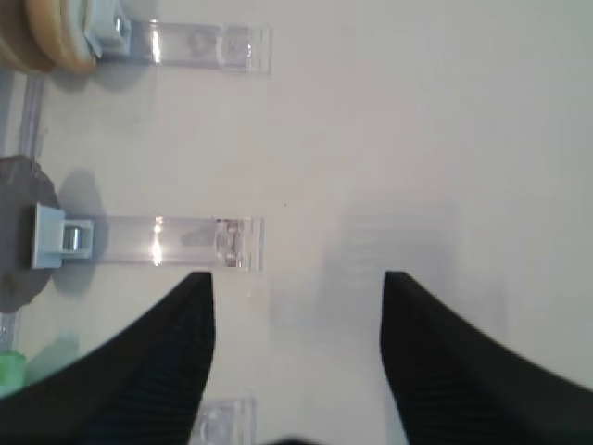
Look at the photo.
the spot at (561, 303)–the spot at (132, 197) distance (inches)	13
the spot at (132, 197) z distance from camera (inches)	13
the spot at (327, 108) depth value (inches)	14
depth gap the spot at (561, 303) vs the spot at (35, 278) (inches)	2
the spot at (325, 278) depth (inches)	13
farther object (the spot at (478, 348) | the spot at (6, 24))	spot at (6, 24)
